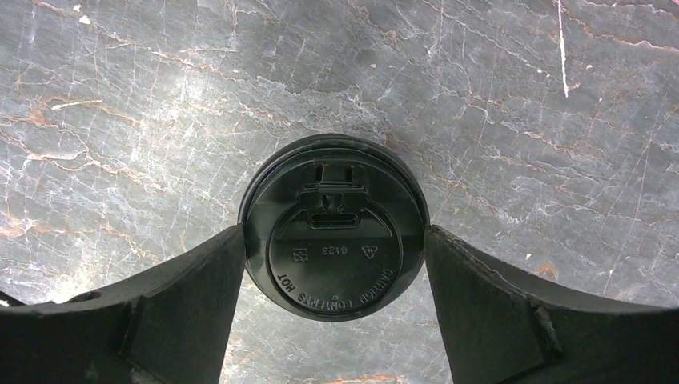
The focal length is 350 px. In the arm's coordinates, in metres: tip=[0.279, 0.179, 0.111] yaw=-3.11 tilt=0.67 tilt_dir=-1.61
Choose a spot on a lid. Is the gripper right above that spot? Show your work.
Lid: pixel (333, 215)
Where the gripper would land: (334, 232)
Error right in the image ≈ -0.001 m
Error up in the image ≈ 0.007 m
Image right, in the arm's axes = (cos(yaw), sin(yaw)) = (cos(-3.11), sin(-3.11)) = (-1.000, -0.032)
Image up, in the arm's axes = (-sin(yaw), cos(yaw)) = (0.032, -1.000)
Move = error right · image right + error up · image up = -0.001 · (-1.000, -0.032) + 0.007 · (0.032, -1.000) = (0.001, -0.007) m
Goal = tip + move = (0.279, 0.179) + (0.001, -0.007) = (0.280, 0.172) m
Distance to move = √(0.001² + (-0.007)²) = 0.007 m
Lined up (within 0.02 m)? 0.007 < 0.02, so yes
